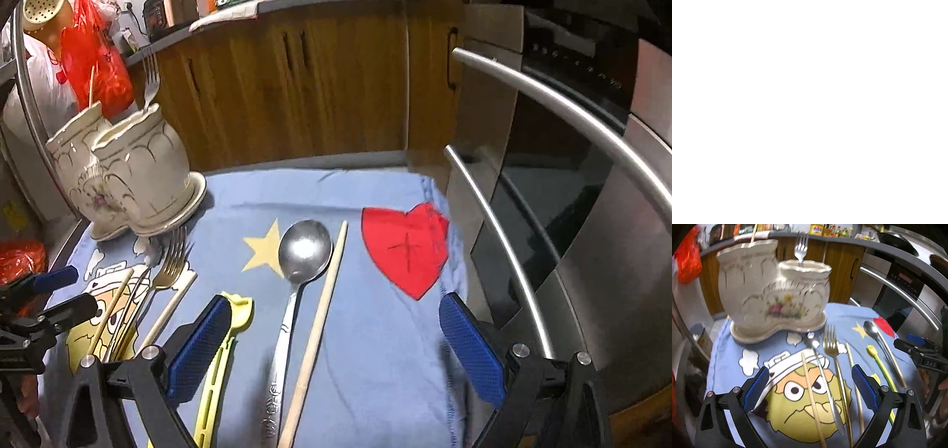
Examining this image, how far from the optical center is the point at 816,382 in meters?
0.142

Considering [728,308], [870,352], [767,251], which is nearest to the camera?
[767,251]

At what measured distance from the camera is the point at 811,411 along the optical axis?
11.2cm

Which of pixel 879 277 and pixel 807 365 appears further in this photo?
pixel 879 277

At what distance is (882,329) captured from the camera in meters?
0.249

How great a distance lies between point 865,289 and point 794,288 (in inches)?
22.01

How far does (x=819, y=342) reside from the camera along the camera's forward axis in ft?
0.633

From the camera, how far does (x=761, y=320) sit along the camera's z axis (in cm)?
13.8

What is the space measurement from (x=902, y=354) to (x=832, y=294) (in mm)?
765

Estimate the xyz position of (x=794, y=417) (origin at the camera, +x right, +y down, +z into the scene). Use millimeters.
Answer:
(-19, 100, 104)

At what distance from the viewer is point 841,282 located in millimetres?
699

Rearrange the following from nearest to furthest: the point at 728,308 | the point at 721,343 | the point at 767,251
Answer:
the point at 767,251 → the point at 728,308 → the point at 721,343

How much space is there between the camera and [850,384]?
0.470 feet

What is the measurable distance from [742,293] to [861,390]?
0.159 metres

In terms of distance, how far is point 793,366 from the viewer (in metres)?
0.155

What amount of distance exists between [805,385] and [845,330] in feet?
0.470

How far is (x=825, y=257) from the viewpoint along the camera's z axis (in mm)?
799

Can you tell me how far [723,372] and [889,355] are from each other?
32.1 centimetres

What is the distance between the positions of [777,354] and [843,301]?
70.8 centimetres

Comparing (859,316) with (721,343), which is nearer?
(721,343)

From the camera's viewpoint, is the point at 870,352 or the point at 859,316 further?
the point at 859,316

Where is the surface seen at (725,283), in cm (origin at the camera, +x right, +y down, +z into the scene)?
(-9.4, -5.9, 8.2)

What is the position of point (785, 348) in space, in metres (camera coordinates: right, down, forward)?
(-0.041, 0.020, 0.175)
